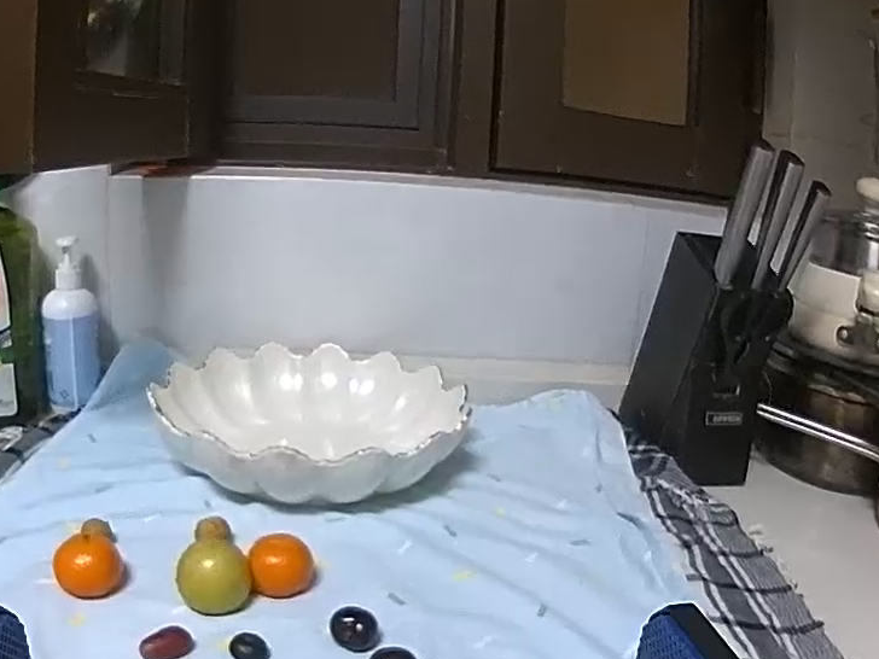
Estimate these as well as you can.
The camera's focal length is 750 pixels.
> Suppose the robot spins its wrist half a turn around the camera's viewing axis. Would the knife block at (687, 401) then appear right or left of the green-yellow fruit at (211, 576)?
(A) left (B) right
A
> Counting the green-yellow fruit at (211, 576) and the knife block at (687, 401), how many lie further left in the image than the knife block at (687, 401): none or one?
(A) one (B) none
A
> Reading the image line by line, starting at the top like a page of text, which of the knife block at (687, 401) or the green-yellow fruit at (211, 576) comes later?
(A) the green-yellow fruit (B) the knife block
A
